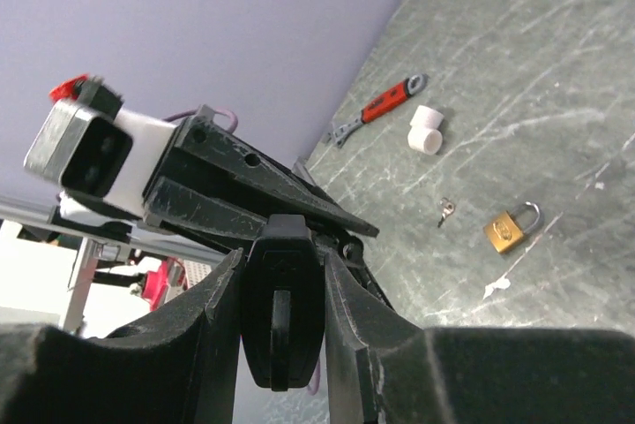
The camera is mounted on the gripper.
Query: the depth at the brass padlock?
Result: roughly 0.395 metres
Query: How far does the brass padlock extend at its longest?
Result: roughly 0.057 metres
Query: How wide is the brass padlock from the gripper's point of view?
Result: roughly 0.032 metres
